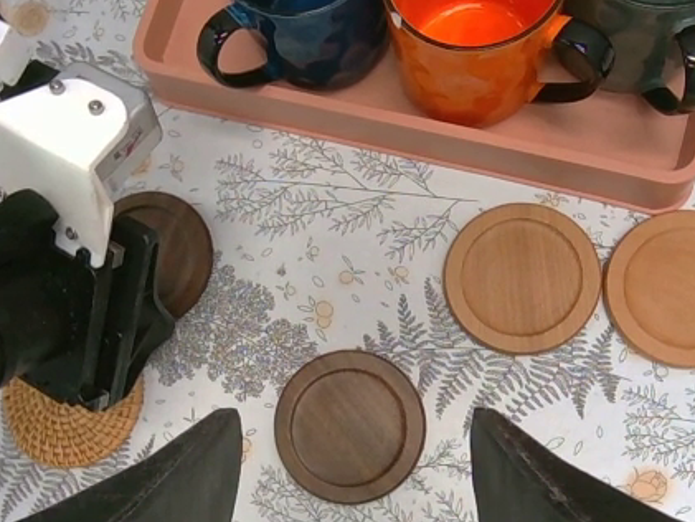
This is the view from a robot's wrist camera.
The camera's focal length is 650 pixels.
Lateral offset, tool tip to the tan coaster located at column 522, row 276, in millimeters? Answer: The side offset from the fingertips to the tan coaster located at column 522, row 276 works out to 95 mm to the right.
Which direction and how far sideways to align the fingertips with the small woven coaster located at column 65, row 436, in millimeters? Answer: The left/right gap between the gripper fingers and the small woven coaster located at column 65, row 436 measures 185 mm to the left.
How far does the tray located at column 608, row 147 sit to either side of the jaws, in millimeters? Answer: Relative to the jaws, the side-to-side position of the tray located at column 608, row 147 is 143 mm to the right.
depth from camera for the dark brown coaster located at column 350, row 417
Measure in millimeters. Answer: The camera sees the dark brown coaster located at column 350, row 417 at a depth of 382 mm.
